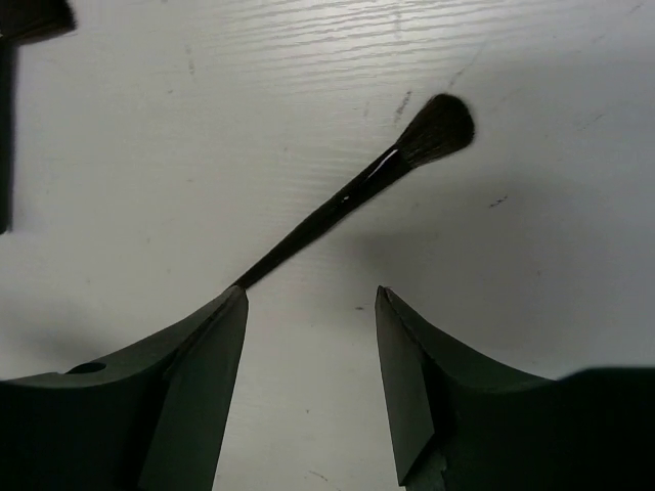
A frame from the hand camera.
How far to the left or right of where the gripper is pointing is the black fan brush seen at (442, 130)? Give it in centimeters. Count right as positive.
+5.6
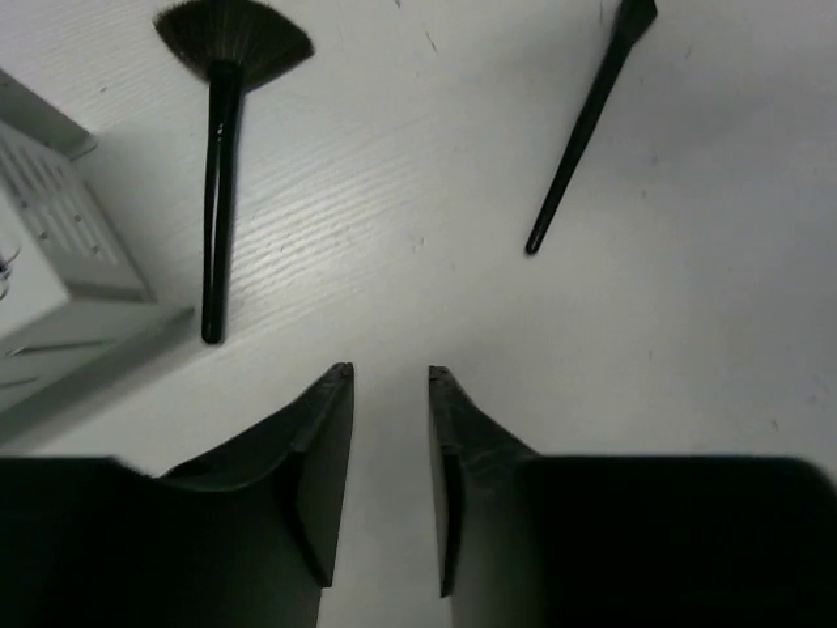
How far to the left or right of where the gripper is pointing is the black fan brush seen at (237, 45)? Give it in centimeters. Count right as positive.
-8.8
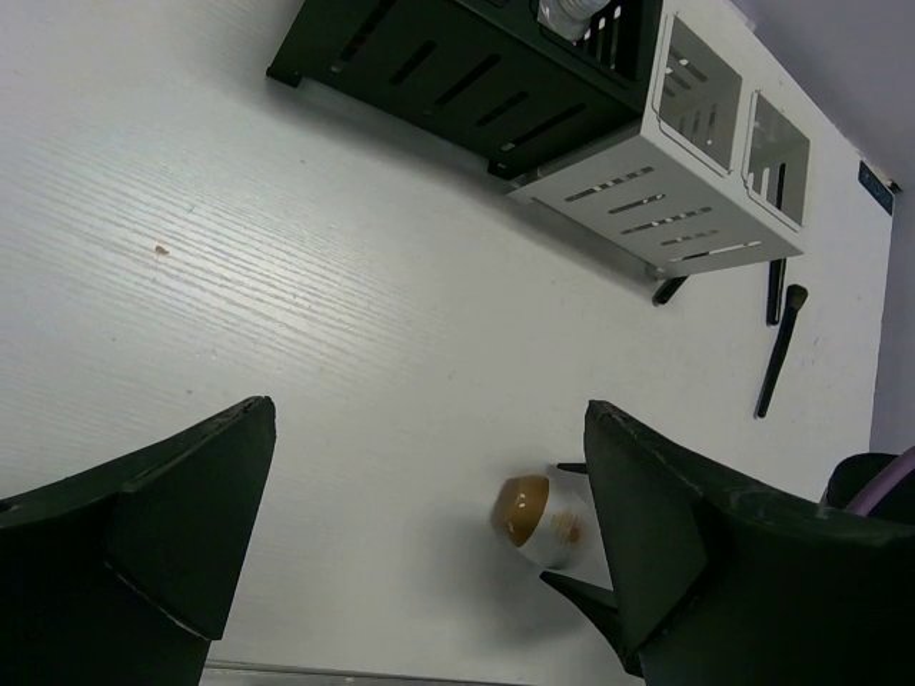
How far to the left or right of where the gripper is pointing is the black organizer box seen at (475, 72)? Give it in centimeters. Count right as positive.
+1.9
